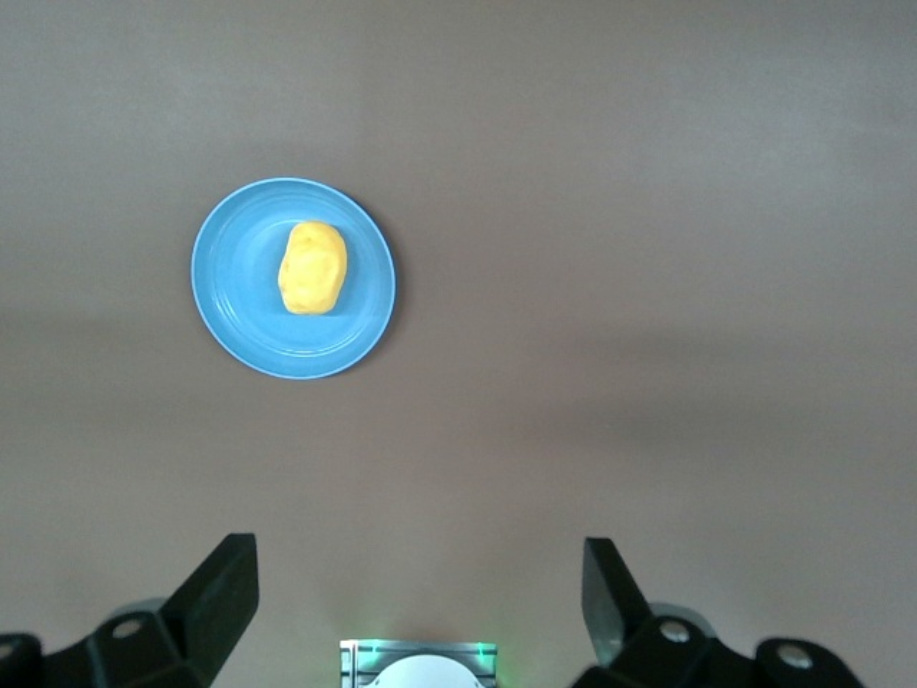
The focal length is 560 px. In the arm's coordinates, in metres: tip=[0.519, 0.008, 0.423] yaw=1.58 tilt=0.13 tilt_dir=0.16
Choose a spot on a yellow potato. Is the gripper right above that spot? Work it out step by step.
Yellow potato: pixel (313, 265)
Spot straight below the gripper: (439, 305)
Gap right in the image ≈ -0.114 m
Gap up in the image ≈ 0.048 m
Image right, in the arm's axes = (cos(yaw), sin(yaw)) = (cos(1.58), sin(1.58)) = (-0.009, 1.000)
Image up, in the arm's axes = (-sin(yaw), cos(yaw)) = (-1.000, -0.009)
Move = gap right · image right + gap up · image up = -0.114 · (-0.009, 1.000) + 0.048 · (-1.000, -0.009) = (-0.047, -0.114) m
Target = tip + move = (0.519, 0.008) + (-0.047, -0.114) = (0.472, -0.106) m
Length of the move = √((-0.047)² + (-0.114)²) = 0.123 m
Lined up (within 0.02 m)? 0.123 ≥ 0.02, so no
